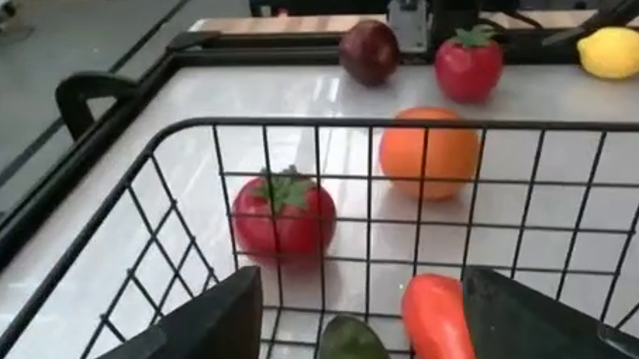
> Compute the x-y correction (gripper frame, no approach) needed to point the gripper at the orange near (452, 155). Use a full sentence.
It's 8.6 cm to the right and 2.2 cm down in the gripper's frame.
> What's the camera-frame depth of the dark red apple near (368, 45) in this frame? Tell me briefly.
49.5 cm from the camera.
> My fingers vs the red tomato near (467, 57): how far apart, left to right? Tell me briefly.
It comes to 13.4 cm to the right.
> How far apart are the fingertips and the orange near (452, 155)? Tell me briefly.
It's 25.0 cm.
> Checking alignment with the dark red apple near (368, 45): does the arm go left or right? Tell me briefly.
Pretty sure it's right.
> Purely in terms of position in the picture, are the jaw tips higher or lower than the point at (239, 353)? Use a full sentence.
In the picture, the jaw tips appear higher than the point at (239, 353).
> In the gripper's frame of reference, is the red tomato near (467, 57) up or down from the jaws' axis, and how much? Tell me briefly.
Go 4.4 cm up.
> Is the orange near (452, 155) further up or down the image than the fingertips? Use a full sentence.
In the image, the orange near (452, 155) appears further up.
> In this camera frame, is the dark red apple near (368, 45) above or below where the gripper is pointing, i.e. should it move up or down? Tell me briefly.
That's a move up.
